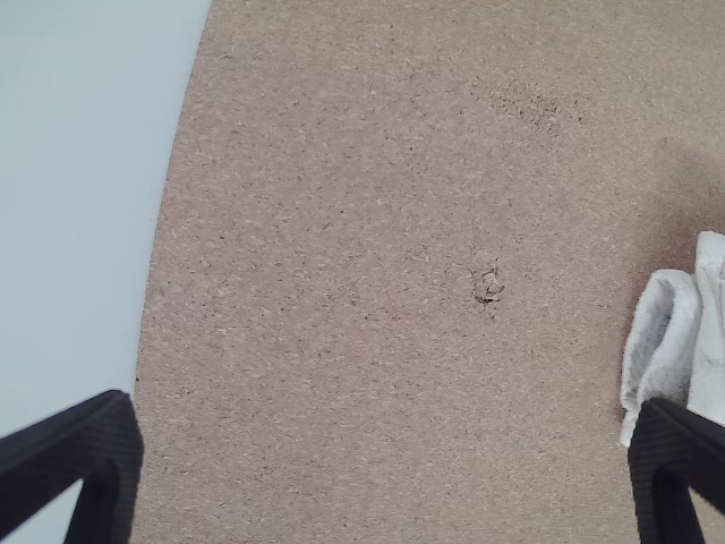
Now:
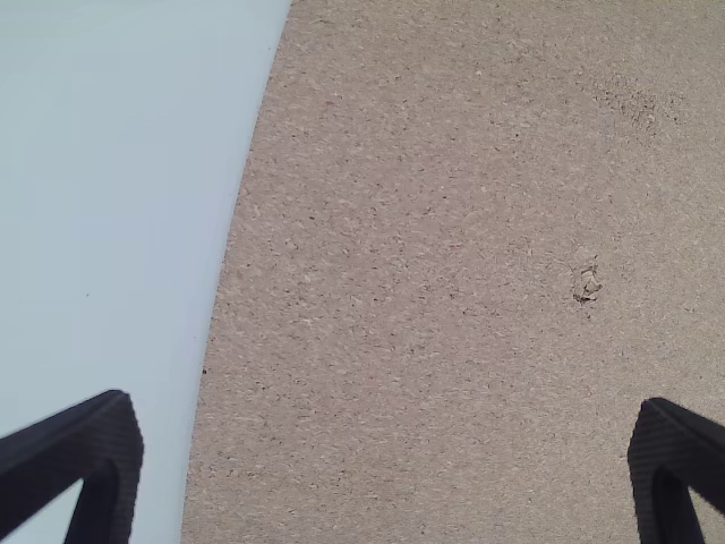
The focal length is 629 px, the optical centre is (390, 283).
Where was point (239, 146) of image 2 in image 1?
[156, 177]
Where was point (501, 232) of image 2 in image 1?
[398, 241]
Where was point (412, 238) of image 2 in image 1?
[313, 251]
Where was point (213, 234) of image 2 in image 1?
[137, 256]
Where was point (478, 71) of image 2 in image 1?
[372, 91]
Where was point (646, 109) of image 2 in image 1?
[547, 112]
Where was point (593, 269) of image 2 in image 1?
[494, 271]
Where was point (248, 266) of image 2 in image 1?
[169, 284]
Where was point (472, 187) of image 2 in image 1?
[369, 201]
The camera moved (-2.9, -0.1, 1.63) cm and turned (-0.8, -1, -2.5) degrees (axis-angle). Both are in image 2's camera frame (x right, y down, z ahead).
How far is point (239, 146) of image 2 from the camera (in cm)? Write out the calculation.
Same point in image 1: (156, 177)
Lens distortion: too large to triangulate
Depth by eye: about 18.4 cm
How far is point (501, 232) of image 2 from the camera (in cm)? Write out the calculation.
Same point in image 1: (398, 241)
Lens distortion: small
With the camera's turn undone = (398, 241) rotated by (0.8, 1, 2.5) degrees = (411, 233)
Shift in x = 411 - 501 = -90 px
Pixels from centre = 411 - 390 = 21 px
Depth = (focal length * move right - pixels from centre * move ahead) / shift = (629 * (-2.9) - 21 * 1.63) / (-90) = (-1824.1 - 34.23) / (-90) = -1858.33 / (-90) = 20.6 cm
